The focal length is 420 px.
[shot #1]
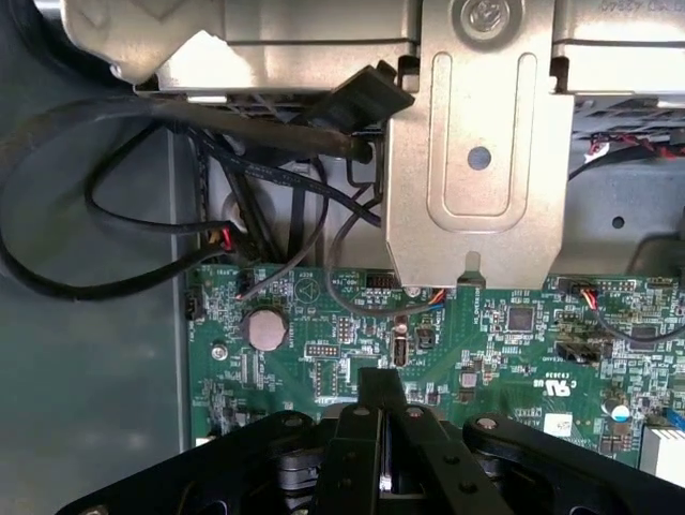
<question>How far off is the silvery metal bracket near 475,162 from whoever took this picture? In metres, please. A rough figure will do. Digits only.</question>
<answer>0.11</answer>
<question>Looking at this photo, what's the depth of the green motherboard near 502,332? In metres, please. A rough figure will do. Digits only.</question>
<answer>0.20</answer>
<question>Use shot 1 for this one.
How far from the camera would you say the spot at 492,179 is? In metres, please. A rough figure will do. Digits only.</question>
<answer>0.11</answer>
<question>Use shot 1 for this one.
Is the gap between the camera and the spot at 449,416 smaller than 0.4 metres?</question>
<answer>Yep</answer>
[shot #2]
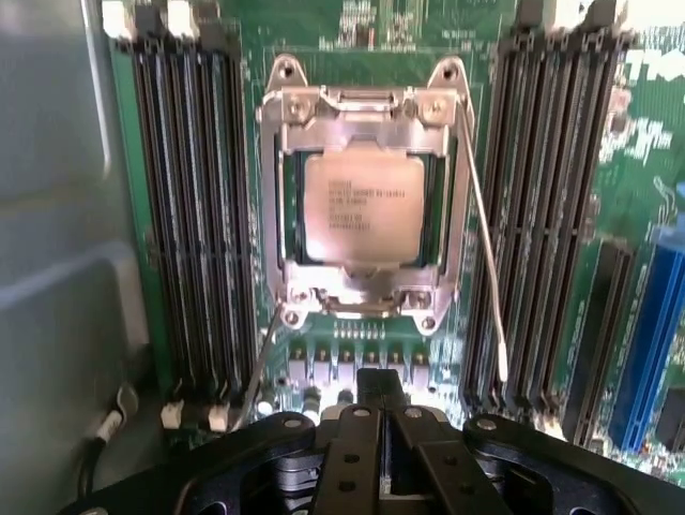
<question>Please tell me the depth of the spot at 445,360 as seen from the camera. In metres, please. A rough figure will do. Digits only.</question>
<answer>0.18</answer>
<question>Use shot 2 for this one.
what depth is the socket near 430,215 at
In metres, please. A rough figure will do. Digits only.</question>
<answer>0.15</answer>
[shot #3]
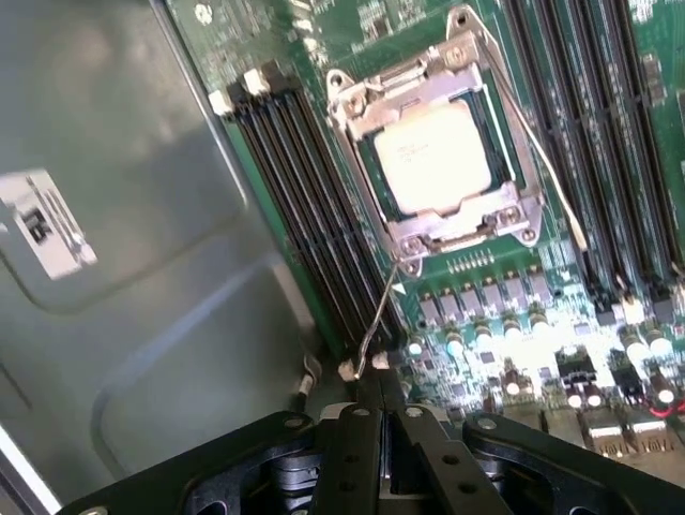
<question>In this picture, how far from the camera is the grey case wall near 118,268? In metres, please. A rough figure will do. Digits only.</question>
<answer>0.14</answer>
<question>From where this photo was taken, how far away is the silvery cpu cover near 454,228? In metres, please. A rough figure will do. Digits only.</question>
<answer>0.19</answer>
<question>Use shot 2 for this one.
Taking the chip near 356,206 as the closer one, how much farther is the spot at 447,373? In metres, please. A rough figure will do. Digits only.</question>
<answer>0.03</answer>
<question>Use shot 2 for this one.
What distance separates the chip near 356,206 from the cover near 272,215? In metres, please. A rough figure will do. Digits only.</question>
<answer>0.03</answer>
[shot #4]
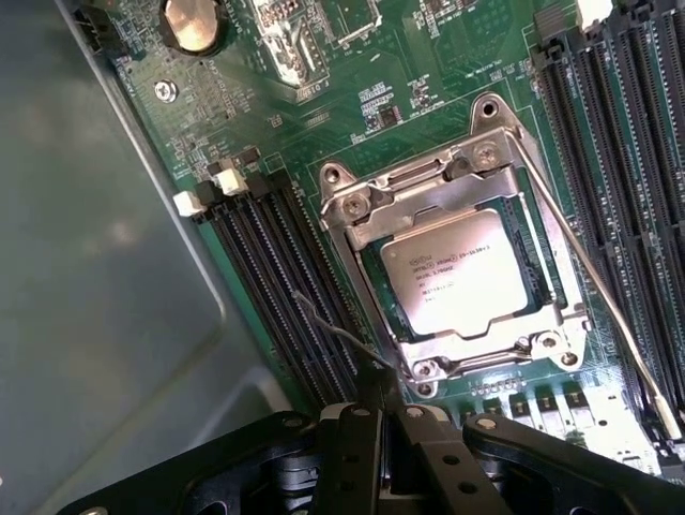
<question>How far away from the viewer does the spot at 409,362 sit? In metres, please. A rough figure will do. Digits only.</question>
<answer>0.16</answer>
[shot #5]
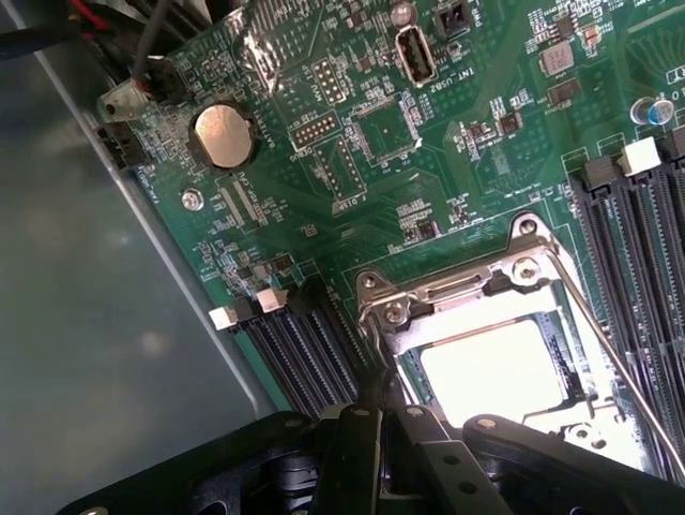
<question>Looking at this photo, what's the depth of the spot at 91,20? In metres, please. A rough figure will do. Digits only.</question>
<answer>0.12</answer>
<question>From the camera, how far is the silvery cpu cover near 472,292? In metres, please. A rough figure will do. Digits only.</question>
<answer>0.14</answer>
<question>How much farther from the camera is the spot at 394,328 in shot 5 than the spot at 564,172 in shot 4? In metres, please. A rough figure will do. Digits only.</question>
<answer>0.02</answer>
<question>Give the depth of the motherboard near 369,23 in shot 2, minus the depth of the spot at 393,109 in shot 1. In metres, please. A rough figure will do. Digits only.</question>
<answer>0.03</answer>
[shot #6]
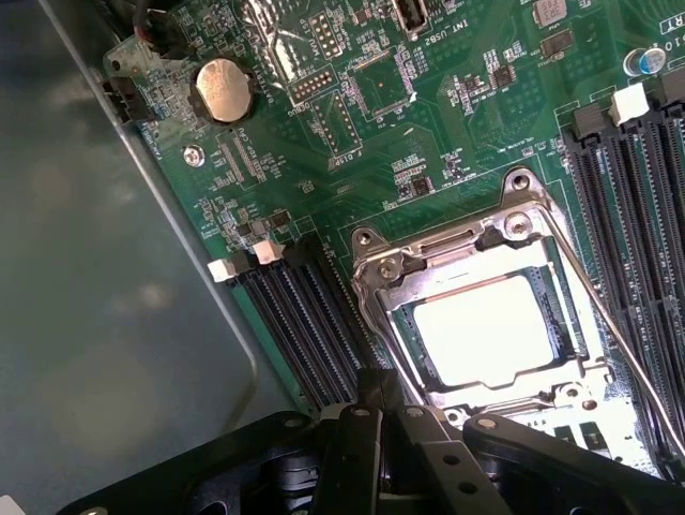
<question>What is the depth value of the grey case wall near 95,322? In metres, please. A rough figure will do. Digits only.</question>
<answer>0.12</answer>
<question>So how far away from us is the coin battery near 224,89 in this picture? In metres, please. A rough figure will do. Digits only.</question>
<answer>0.14</answer>
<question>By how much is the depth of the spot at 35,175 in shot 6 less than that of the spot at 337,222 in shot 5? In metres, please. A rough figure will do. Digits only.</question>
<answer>0.03</answer>
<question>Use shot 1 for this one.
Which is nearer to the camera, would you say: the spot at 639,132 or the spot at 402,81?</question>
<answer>spot at 402,81</answer>
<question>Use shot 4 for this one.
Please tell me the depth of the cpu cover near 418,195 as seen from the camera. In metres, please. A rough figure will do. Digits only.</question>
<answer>0.14</answer>
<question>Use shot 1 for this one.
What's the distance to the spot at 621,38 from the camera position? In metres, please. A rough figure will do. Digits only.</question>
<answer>0.11</answer>
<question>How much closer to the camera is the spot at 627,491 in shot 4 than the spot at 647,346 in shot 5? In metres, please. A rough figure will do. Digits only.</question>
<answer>0.07</answer>
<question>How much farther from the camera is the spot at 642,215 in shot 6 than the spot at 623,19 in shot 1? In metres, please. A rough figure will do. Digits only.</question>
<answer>0.02</answer>
